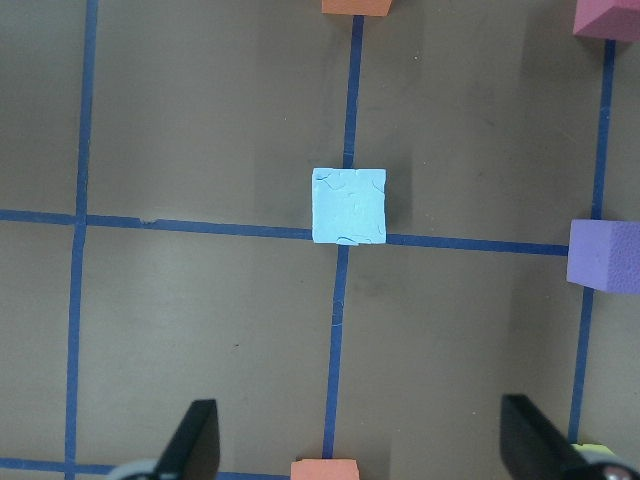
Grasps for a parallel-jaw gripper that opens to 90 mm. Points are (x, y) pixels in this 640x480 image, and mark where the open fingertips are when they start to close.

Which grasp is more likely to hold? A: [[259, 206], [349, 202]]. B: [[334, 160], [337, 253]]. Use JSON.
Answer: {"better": "B", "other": "finger_hits_object"}

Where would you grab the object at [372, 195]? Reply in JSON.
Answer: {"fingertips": [[301, 206], [391, 207]]}

